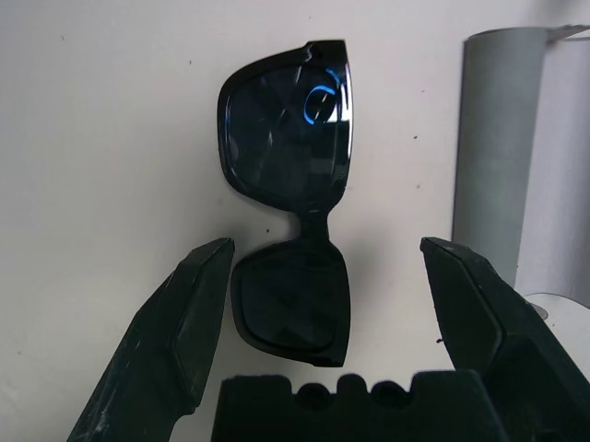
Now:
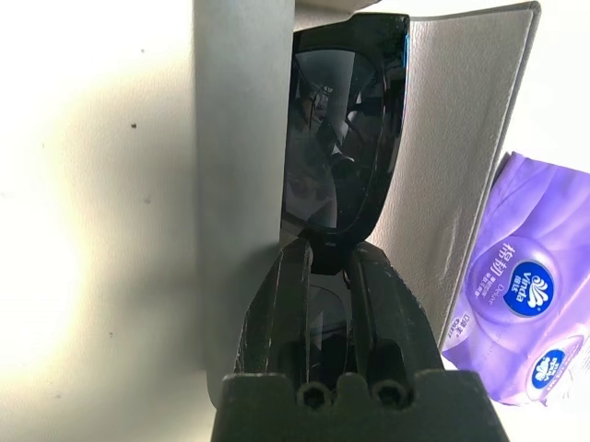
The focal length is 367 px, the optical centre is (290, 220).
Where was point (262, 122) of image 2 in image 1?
[509, 127]
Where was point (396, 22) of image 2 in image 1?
moved
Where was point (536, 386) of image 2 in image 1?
out of view
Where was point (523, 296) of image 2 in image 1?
out of view
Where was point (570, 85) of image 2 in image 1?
out of view
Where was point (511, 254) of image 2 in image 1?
out of view
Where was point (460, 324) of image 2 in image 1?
out of view
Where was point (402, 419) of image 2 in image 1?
on the gripper
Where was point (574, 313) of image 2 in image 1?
out of view
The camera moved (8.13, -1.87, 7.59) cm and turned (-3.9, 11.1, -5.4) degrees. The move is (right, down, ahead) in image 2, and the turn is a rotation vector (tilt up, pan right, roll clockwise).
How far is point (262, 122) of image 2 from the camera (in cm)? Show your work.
In image 1: (509, 127)
Lens distortion: small
Corrected for the turn = (509, 127) rotated by (3.9, -11.1, 5.4) degrees = (432, 126)
Shift in x = 432 − 262 = 170 px
Pixels from centre = 432 − 290 = 142 px
Depth = (focal length × move right − pixels from centre × move ahead) ÷ shift = (367 × 8.13 − 142 × 7.59) ÷ 170 = (2983.71 − 1077.78) ÷ 170 = 1905.93 ÷ 170 = 11.2 cm
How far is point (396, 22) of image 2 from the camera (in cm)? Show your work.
In image 1: it moved, so can't triangulate
Depth by eye ≈ 9.7 cm
